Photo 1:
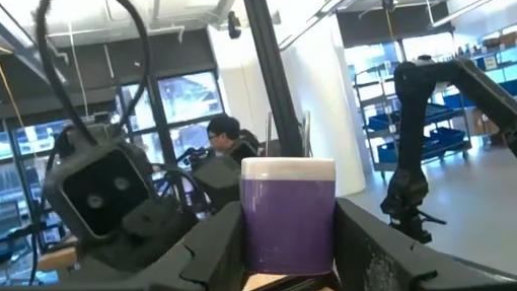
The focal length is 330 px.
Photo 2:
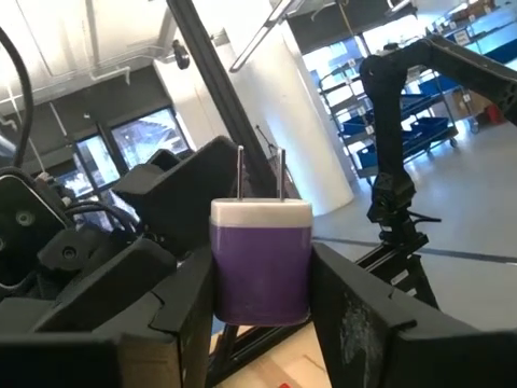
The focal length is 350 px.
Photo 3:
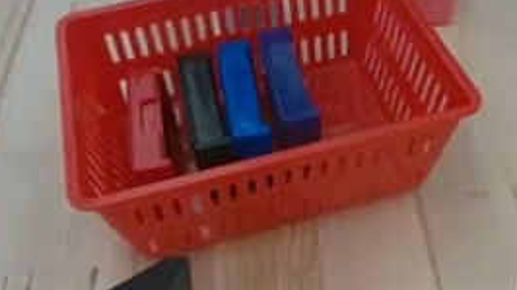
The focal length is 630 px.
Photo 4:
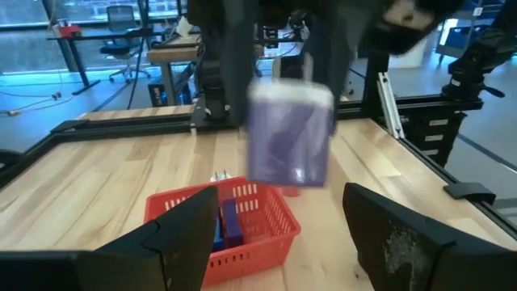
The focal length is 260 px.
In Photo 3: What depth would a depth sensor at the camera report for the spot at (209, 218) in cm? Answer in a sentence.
I'd estimate 24 centimetres.
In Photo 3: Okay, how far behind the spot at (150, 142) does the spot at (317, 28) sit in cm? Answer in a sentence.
The spot at (317, 28) sits 5 centimetres further back.
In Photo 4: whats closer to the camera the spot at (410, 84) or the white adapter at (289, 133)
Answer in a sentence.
It's the white adapter at (289, 133).
